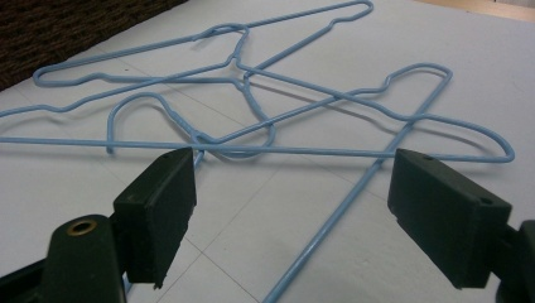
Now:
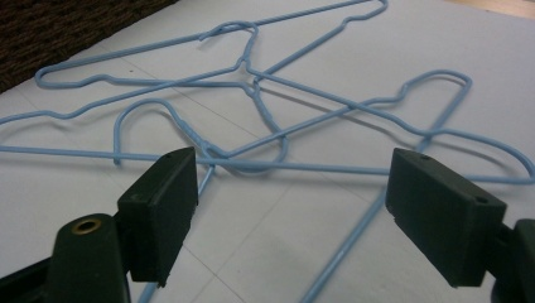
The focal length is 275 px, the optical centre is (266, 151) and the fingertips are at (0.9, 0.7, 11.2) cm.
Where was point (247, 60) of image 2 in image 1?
[237, 57]
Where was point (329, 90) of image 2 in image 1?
[317, 82]
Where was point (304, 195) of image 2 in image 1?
[291, 177]
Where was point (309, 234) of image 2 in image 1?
[295, 213]
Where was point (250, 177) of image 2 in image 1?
[238, 162]
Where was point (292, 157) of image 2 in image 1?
[279, 142]
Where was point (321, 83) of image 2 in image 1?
[308, 77]
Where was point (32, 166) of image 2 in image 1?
[27, 156]
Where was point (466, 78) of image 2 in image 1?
[446, 71]
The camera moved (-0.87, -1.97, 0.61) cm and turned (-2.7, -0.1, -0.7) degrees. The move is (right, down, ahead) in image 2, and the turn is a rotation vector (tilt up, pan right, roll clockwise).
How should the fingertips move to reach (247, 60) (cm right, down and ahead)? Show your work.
Same point in image 1: (237, 57)
Lens distortion: small
With the camera's turn undone = (237, 57) rotated by (2.7, 0.1, 0.7) degrees = (238, 42)
Shift in y = 42 − 60 = -18 px
Pixels from centre = 42 − 151 = -109 px
Depth = (focal length × move down − pixels from centre × move ahead) ÷ shift = (275 × (-1.97) − (-109) × 0.61) ÷ (-18) = (-541.75 − (-66.49)) ÷ (-18) = -475.26 ÷ (-18) = 26.4 cm
Right of the camera = (x − centre x) × depth ÷ focal length = (247 − 266) × 26.4 ÷ 275 = -1.8 cm
Down from the camera = (y − centre y) × depth ÷ focal length = (60 − 151) × 26.4 ÷ 275 = -8.7 cm
Offset = (right, down, depth) − fingertips = (-1.8, -8.7, 26.4) − (0.9, 0.7, 11.2) = (-2.7, -9.4, 15.2) cm
Between the fingers? no
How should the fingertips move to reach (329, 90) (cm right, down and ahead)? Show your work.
Same point in image 1: (317, 82)
Lens distortion: small
With the camera's turn undone = (317, 82) rotated by (2.7, 0.1, 0.7) degrees = (319, 69)
Shift in y = 69 − 90 = -21 px
Pixels from centre = 69 − 151 = -82 px
Depth = (focal length × move down − pixels from centre × move ahead) ÷ shift = (275 × (-1.97) − (-82) × 0.61) ÷ (-21) = (-541.75 − (-50.02)) ÷ (-21) = -491.73 ÷ (-21) = 23.4 cm
Right of the camera = (x − centre x) × depth ÷ focal length = (329 − 266) × 23.4 ÷ 275 = 5.4 cm
Down from the camera = (y − centre y) × depth ÷ focal length = (90 − 151) × 23.4 ÷ 275 = -5.2 cm
Offset = (right, down, depth) − fingertips = (5.4, -5.2, 23.4) − (0.9, 0.7, 11.2) = (4.5, -5.9, 12.2) cm
Between the fingers? no
